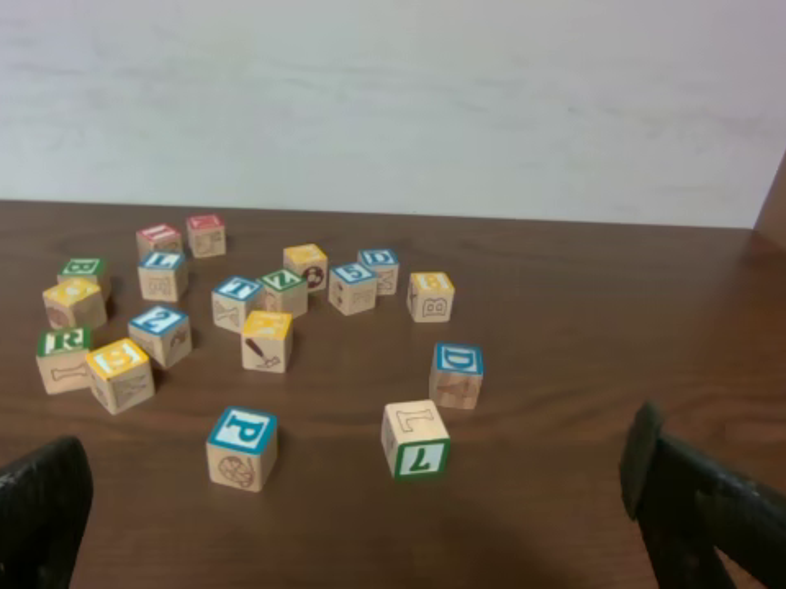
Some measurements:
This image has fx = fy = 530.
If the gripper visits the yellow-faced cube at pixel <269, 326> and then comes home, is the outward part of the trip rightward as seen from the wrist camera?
no
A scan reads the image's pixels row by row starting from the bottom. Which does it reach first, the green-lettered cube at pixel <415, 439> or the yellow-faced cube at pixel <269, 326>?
the green-lettered cube
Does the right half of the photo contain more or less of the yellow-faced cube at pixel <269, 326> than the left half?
less
